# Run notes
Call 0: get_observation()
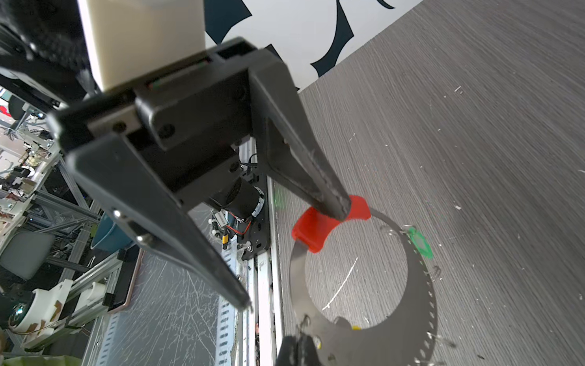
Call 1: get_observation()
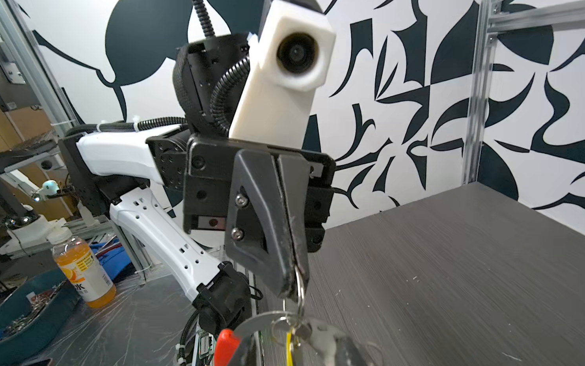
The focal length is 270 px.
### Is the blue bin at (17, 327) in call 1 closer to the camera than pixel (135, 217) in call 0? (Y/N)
N.

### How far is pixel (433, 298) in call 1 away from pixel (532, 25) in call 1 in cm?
Approx. 59.7 centimeters.

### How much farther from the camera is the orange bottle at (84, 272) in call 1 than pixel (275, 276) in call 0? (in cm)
20.5 centimeters.

